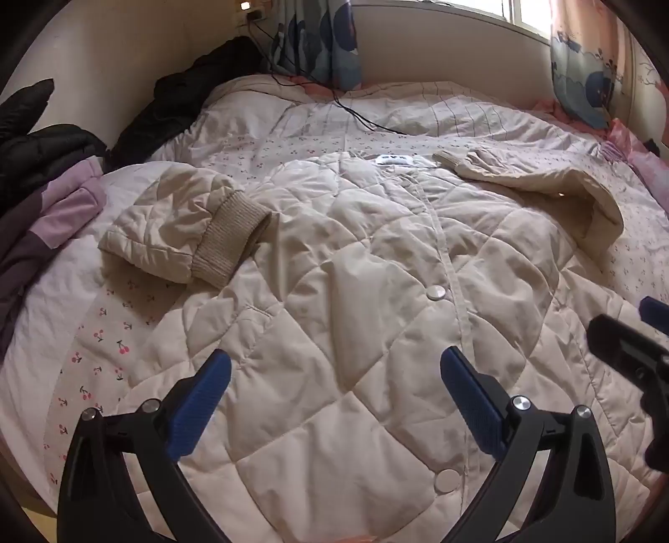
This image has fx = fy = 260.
I want to know how far the spot at column 336, row 211 is from the camera. (in cm) -> 25.5 centimetres
I want to know how far the spot at column 210, row 178 is from the camera. (in cm) -> 25.7 centimetres
I want to know how far the spot at column 152, row 119 is from the camera. (in cm) -> 44.0 centimetres
I want to know how far the spot at column 335, row 494 is from the camera. (in cm) -> 10.4 centimetres
